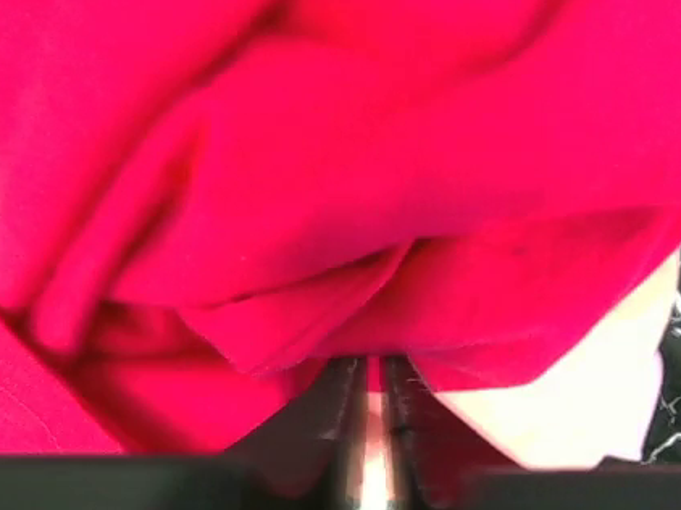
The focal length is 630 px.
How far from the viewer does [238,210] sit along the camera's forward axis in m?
0.108

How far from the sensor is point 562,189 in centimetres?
11.1

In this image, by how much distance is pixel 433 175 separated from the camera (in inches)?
4.24

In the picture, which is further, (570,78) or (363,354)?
(363,354)

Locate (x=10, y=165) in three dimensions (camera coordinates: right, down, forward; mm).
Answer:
(-57, -15, 113)

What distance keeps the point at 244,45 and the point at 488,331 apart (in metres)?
0.070

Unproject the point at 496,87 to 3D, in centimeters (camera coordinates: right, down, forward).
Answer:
(2.6, -2.8, 10.6)

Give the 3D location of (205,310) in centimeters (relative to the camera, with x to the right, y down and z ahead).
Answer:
(-2.5, 1.0, 11.8)

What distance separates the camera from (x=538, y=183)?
110 millimetres

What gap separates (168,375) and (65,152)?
47 mm

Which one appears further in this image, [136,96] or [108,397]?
[108,397]

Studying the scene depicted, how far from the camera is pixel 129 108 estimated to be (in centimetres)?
10.8

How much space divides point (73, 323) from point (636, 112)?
0.109 meters

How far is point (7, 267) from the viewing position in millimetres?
118

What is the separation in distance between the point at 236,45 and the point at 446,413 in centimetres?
7.0

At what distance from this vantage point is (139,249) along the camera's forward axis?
0.117m

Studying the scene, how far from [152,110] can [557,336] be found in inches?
3.59

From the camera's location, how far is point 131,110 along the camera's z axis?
4.27 inches

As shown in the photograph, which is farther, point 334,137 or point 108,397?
point 108,397

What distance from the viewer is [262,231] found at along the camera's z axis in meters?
0.109

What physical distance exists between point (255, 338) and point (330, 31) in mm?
56
